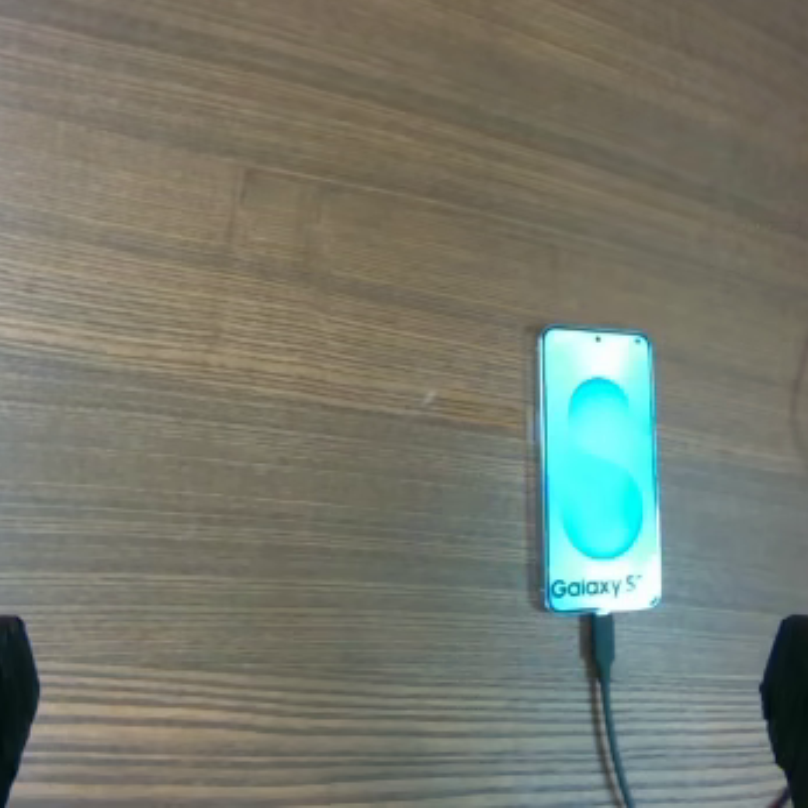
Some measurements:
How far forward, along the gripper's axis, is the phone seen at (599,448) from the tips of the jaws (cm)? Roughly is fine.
27 centimetres

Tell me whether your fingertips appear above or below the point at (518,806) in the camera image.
Above

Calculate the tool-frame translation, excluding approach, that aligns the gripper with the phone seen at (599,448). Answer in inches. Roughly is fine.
Right by 4 inches; down by 5 inches

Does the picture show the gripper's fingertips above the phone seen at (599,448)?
No

